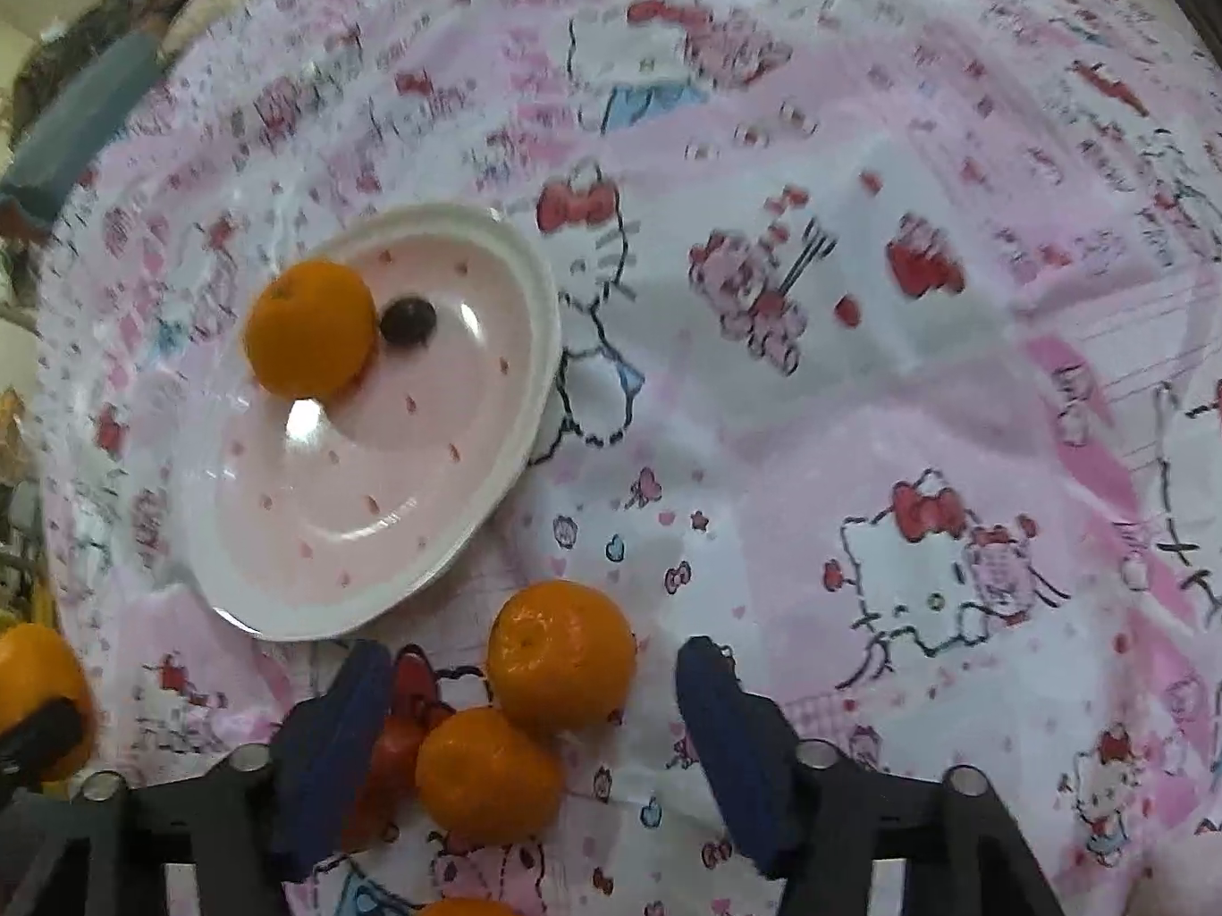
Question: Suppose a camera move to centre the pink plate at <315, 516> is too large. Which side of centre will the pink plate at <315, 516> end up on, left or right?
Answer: right

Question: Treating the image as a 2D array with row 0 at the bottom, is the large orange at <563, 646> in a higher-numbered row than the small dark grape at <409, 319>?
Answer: no

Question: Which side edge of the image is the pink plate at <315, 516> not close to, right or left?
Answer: right

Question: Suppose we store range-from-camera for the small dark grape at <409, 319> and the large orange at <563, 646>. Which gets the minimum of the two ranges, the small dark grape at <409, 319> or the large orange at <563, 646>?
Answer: the large orange

